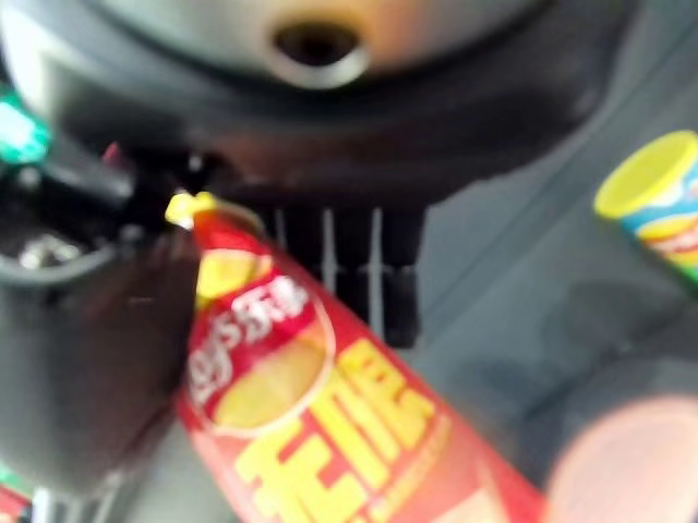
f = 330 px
The camera depth at the spot at pixel (236,386) is 8 centimeters.
The spot at pixel (236,386) lies at a distance from the spot at pixel (585,354) of about 47 centimeters.
The spot at pixel (585,354) is at a depth of 41 centimeters.
From where the picture was taken, the spot at pixel (322,380) is about 7 centimeters away.
In camera coordinates, the spot at pixel (636,60) has a depth of 29 centimeters.
